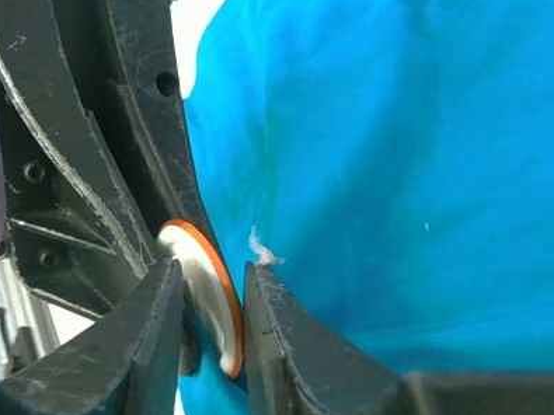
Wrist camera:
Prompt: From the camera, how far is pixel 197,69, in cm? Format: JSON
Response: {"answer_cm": 43.4}

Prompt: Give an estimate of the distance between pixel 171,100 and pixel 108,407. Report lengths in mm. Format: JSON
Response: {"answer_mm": 131}

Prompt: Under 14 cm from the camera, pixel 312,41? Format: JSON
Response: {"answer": false}

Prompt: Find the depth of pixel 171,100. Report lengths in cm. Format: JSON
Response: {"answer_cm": 17.7}

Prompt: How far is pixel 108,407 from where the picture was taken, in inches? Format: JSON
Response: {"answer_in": 2.3}

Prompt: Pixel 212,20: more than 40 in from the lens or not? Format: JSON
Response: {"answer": false}

